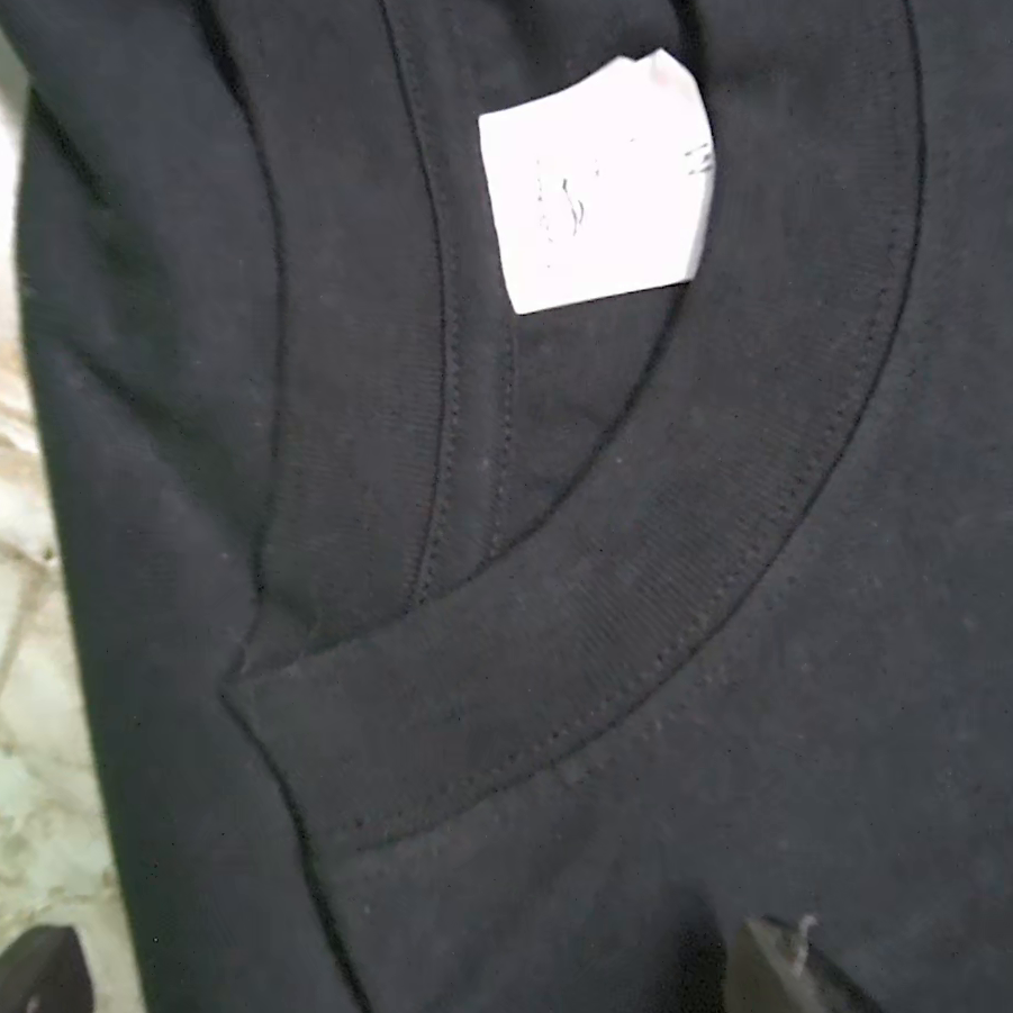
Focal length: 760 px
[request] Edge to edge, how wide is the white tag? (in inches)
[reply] 1.4 in
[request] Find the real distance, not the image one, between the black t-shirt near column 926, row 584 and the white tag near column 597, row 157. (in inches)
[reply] 3.0 in
